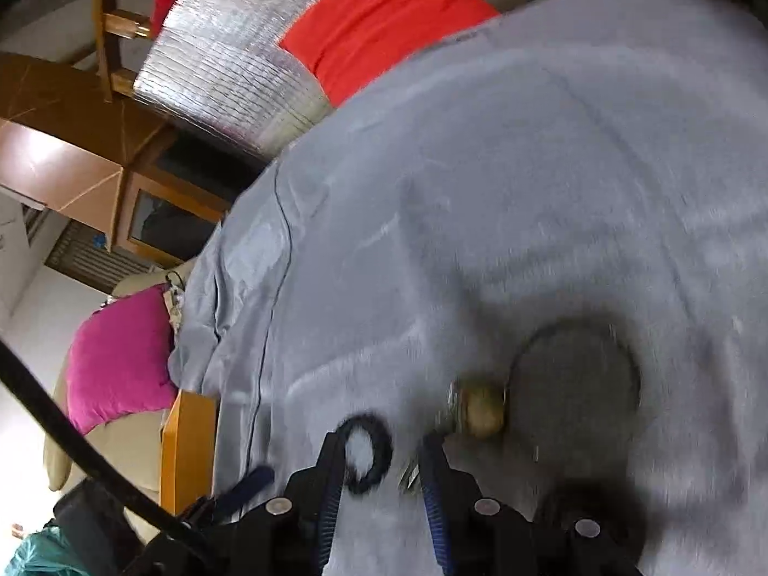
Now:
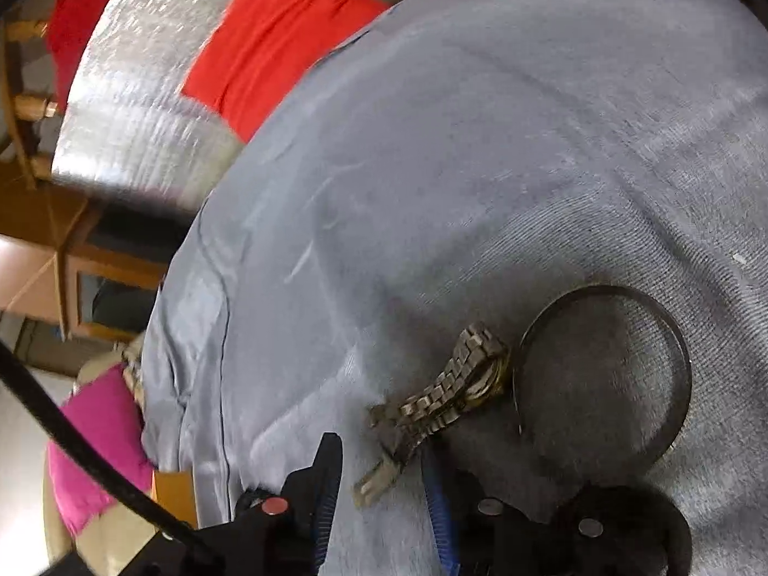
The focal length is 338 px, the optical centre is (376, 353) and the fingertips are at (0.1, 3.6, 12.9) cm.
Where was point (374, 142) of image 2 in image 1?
[467, 148]
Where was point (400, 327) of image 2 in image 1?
[469, 312]
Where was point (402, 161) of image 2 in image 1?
[490, 173]
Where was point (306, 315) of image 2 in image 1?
[377, 280]
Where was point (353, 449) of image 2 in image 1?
[401, 410]
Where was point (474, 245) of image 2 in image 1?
[540, 262]
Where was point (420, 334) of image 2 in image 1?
[482, 321]
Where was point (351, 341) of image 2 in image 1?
[419, 312]
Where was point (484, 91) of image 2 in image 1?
[571, 131]
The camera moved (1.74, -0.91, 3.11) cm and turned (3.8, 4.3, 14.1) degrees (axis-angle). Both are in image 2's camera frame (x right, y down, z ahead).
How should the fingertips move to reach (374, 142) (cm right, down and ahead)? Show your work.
Same point in image 1: (467, 148)
Lens distortion: too large to triangulate
Depth by eye: about 20.4 cm
Right of the camera: about -0.1 cm
Down from the camera: about -14.8 cm
From the fingertips = (right, down, depth) - fingertips = (-0.1, -14.8, 20.4) - (0.1, 3.6, 12.9) = (-0.2, -18.4, 7.5) cm
Between the fingers? no
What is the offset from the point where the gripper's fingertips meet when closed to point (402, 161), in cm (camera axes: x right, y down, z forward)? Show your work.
Same point in image 1: (490, 173)
Lens distortion: too large to triangulate
Depth by eye: about 17.4 cm
Right of the camera: about 1.5 cm
Down from the camera: about -11.2 cm
From the fingertips = (right, down, depth) - fingertips = (1.5, -11.2, 17.4) - (0.1, 3.6, 12.9) = (1.4, -14.8, 4.5) cm
Between the fingers? no
